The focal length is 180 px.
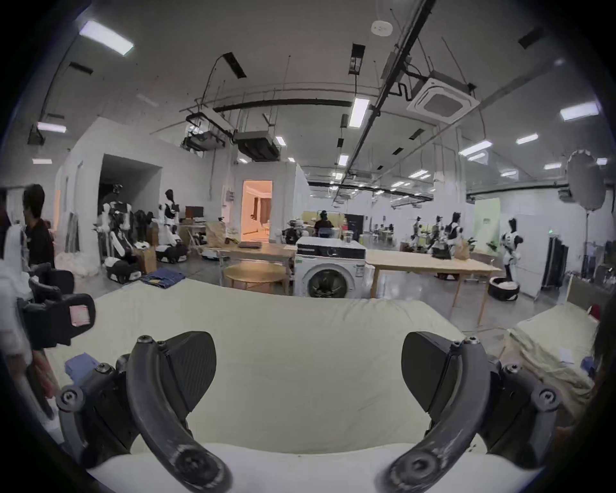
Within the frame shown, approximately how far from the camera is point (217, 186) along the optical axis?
220.30 inches

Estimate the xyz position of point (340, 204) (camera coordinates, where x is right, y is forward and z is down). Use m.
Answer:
(1.459, 8.053, -1.909)

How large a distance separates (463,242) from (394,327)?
6.542 feet

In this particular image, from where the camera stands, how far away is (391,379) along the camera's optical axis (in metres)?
0.445

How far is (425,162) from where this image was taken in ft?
20.631

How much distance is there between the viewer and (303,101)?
3164 millimetres

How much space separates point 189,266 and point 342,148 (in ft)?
27.436

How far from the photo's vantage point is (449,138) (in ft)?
14.833

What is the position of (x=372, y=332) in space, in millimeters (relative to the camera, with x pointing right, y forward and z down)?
(290, 730, 385)

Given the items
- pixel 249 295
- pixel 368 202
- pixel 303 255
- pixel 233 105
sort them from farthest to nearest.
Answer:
pixel 368 202 > pixel 233 105 > pixel 303 255 > pixel 249 295

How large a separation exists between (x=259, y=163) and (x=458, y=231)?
6.474m

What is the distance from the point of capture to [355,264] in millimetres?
1461

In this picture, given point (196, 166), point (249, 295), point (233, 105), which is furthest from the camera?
point (196, 166)

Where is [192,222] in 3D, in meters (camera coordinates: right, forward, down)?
(-3.303, 4.510, -0.679)

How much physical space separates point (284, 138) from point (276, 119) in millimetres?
1584

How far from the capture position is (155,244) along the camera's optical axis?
370.0 cm

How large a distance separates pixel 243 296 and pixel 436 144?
7665mm

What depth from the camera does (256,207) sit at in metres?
6.663

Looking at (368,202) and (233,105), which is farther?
(368,202)

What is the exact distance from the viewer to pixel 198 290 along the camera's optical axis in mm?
995

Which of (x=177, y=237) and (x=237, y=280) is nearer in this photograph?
(x=237, y=280)

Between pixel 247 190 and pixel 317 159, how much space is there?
380.2 cm
